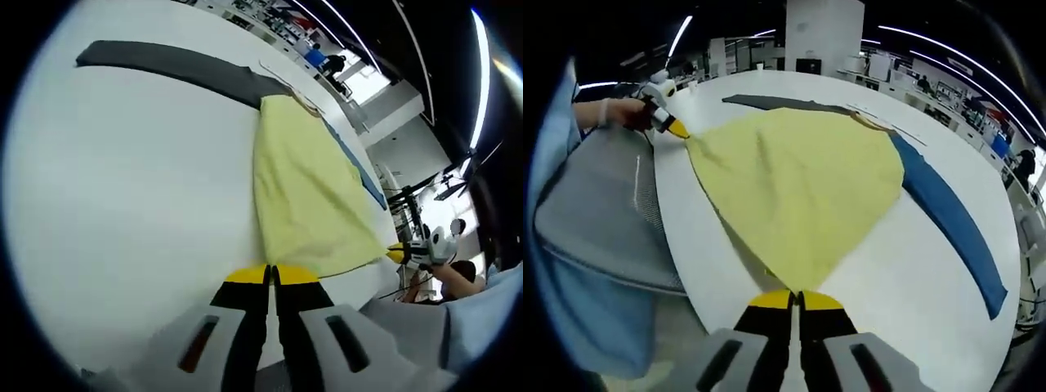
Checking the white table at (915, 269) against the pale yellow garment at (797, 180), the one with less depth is the white table.
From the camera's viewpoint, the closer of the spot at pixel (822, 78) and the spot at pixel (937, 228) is the spot at pixel (937, 228).
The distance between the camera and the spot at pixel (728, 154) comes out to 0.249 metres.
